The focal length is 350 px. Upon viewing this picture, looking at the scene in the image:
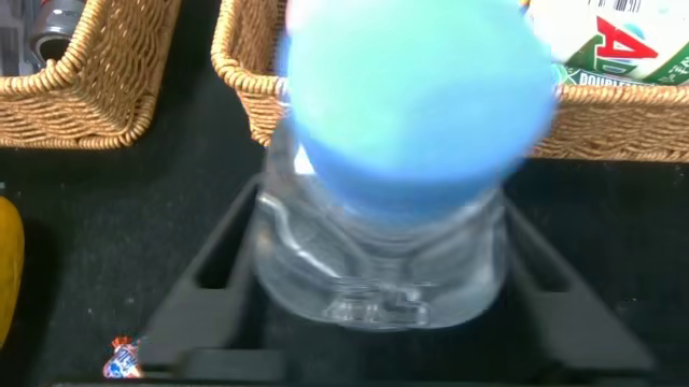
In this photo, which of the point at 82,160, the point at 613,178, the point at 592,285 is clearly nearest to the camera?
the point at 592,285

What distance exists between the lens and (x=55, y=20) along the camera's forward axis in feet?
0.649

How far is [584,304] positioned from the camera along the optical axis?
0.083m

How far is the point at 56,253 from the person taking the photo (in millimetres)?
207

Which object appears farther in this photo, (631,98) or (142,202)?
(142,202)

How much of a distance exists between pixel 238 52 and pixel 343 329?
0.509ft

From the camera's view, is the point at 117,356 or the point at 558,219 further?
the point at 558,219

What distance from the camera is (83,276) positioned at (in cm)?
20.2

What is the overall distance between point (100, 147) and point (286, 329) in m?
0.168

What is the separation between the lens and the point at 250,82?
0.162m

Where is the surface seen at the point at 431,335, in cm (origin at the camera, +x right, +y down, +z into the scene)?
(4.7, 7.3, 18.3)

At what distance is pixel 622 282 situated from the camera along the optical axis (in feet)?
0.595

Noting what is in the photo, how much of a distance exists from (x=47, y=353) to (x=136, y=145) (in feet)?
0.420

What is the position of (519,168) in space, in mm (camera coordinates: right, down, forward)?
(108, -17, 211)

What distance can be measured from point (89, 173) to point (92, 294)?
0.078 meters

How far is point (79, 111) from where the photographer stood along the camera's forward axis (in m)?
0.194

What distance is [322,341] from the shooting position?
7.24 inches

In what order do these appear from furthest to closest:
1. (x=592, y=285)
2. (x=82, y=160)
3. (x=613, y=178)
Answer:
(x=82, y=160), (x=613, y=178), (x=592, y=285)

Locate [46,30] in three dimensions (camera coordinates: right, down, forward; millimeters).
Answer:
(-167, -94, 195)

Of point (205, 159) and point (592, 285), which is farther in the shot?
point (205, 159)

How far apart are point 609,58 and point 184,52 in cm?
27.4

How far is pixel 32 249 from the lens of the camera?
20.8 centimetres

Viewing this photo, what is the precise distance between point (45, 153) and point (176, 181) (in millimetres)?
96
